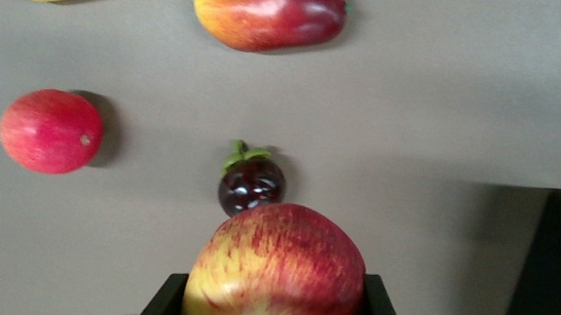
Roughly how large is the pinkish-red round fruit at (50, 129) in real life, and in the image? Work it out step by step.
Real span ≈ 7.4 cm
Edges: (41, 172), (59, 90)
Apparent span = √((59 − 41)² + (172 − 90)²) = 84 px
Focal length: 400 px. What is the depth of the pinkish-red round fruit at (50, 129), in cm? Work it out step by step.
Depth = focal length × real span ÷ apparent span = 400 × 7.4 ÷ 84 = 35.2 cm
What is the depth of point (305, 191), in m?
0.385
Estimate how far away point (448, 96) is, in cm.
34.6
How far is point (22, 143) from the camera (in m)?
0.330
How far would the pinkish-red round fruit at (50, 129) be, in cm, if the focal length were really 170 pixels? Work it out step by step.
Depth = focal length × real span ÷ apparent span = 170 × 7.4 ÷ 84 = 15.0 cm
